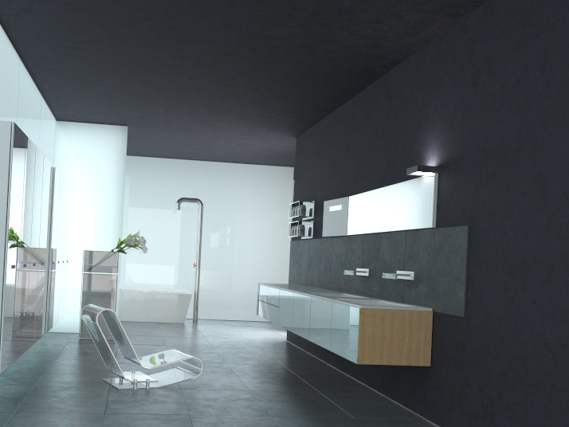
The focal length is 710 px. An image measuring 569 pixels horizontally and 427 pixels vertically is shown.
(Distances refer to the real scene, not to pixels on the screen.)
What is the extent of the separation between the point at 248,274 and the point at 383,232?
8890 mm

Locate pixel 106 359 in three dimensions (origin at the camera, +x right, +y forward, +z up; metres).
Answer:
(-2.00, 7.74, -1.64)

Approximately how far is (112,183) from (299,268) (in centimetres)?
368

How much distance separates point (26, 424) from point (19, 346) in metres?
1.42

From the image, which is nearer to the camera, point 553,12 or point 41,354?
point 553,12

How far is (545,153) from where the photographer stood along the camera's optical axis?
5239mm

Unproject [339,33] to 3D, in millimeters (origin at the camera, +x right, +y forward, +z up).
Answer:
(541, 7267, 1808)

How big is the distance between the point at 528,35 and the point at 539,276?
1.85 metres

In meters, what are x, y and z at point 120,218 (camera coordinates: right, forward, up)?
(-2.95, 12.58, -0.09)

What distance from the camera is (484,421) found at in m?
5.77

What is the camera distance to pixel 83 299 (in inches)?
457

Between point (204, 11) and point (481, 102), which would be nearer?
point (481, 102)

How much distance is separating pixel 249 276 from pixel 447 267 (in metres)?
10.6

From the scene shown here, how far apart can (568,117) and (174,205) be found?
491 inches

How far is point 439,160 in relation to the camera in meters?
7.01

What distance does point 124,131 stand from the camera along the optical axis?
1269 cm

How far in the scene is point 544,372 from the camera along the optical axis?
502cm

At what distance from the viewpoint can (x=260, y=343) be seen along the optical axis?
12359 millimetres

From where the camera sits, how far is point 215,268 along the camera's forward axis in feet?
54.9

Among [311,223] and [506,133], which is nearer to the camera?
[506,133]

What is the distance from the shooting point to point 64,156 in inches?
490

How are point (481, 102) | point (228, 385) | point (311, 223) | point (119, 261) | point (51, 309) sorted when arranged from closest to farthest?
point (481, 102), point (228, 385), point (51, 309), point (311, 223), point (119, 261)

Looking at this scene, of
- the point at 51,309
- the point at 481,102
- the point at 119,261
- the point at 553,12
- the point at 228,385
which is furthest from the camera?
the point at 119,261
